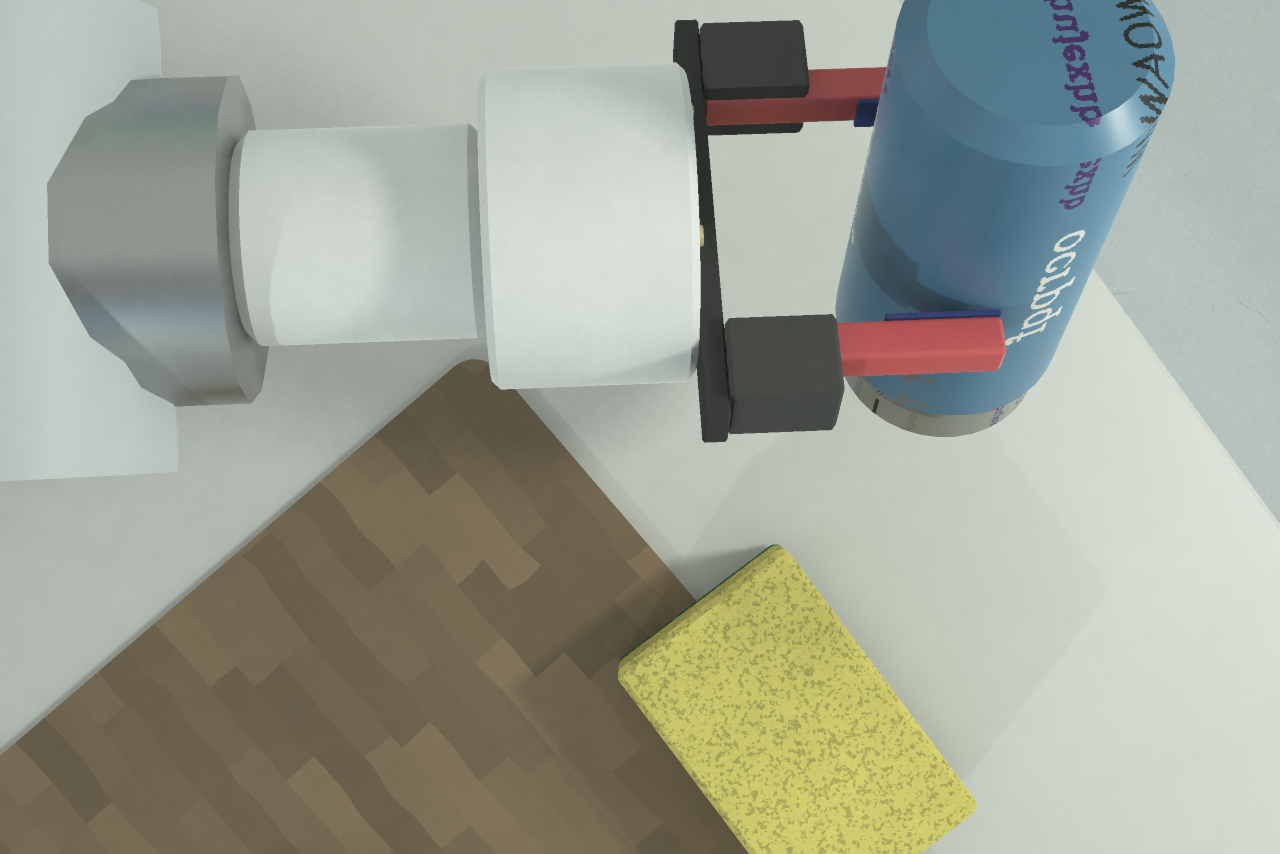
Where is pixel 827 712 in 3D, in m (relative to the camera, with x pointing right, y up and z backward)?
(0.058, -0.089, -0.593)

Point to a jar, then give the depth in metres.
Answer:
(997, 182), 0.407 metres

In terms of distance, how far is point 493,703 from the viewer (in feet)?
2.051

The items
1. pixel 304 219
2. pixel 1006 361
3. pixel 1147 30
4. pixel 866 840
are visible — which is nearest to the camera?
pixel 1147 30

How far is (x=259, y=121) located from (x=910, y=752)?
0.292 metres

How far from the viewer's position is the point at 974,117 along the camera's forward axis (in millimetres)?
399

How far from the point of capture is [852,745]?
0.593 meters

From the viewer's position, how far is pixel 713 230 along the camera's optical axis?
45.8 cm

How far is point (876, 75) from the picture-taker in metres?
0.482

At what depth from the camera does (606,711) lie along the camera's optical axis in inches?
24.61

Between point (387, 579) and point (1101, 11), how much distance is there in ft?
1.031

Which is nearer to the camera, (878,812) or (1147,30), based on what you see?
(1147,30)

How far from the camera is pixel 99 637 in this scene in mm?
628

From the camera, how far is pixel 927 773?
0.593 m

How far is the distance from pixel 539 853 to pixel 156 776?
12.8 cm

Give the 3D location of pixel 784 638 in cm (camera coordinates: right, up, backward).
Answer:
(4.5, -6.6, -59.3)

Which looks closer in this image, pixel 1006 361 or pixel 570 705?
pixel 1006 361

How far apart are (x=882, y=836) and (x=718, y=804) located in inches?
2.04
